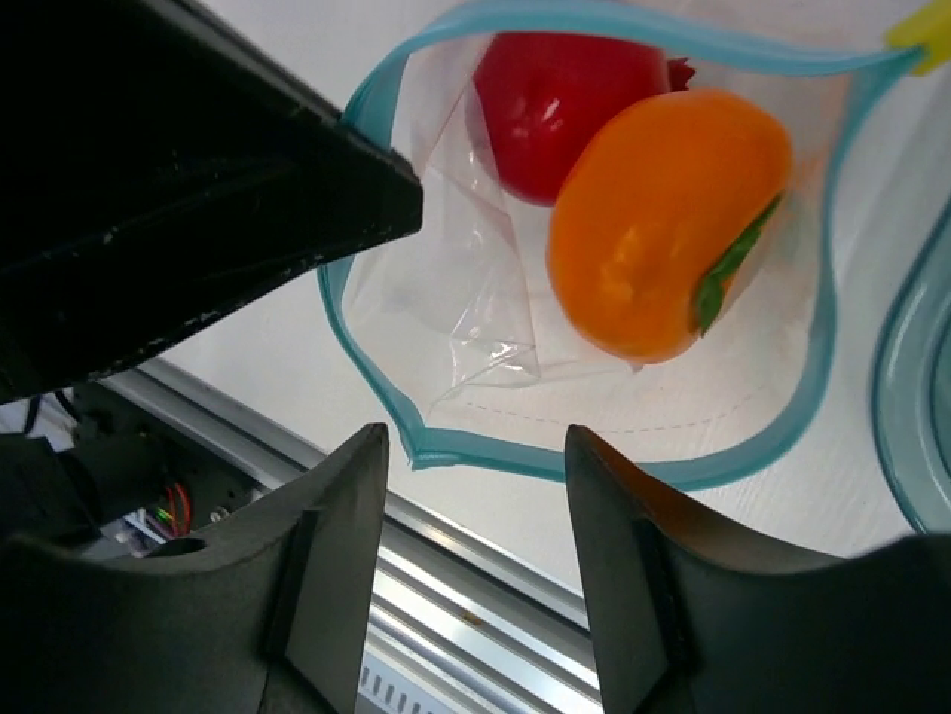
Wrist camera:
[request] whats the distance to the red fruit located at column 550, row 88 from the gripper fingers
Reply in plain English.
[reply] Distance is 12.1cm.
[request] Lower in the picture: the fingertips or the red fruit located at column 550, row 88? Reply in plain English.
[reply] In the picture, the fingertips appear lower than the red fruit located at column 550, row 88.
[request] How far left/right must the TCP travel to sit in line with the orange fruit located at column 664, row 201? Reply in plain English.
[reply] Estimate: 5.1cm right.
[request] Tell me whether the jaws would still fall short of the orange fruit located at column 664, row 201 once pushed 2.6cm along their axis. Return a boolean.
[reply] True
